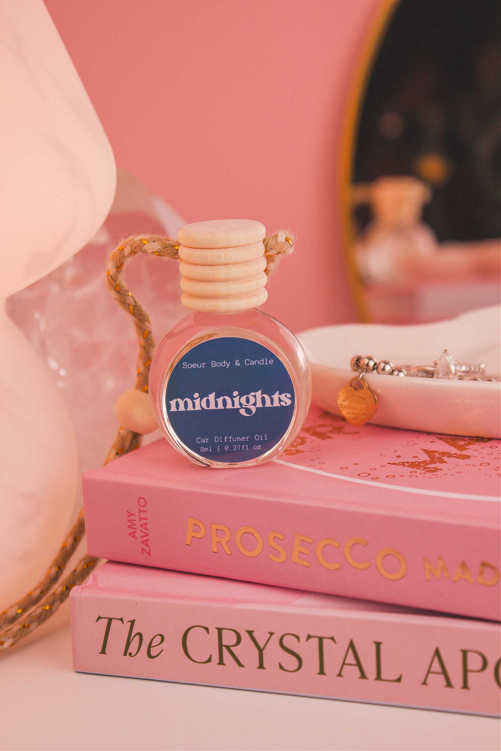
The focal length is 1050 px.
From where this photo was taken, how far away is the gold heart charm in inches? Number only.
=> 11.2
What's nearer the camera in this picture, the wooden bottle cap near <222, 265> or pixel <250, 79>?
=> wooden bottle cap near <222, 265>
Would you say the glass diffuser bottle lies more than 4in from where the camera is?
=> yes
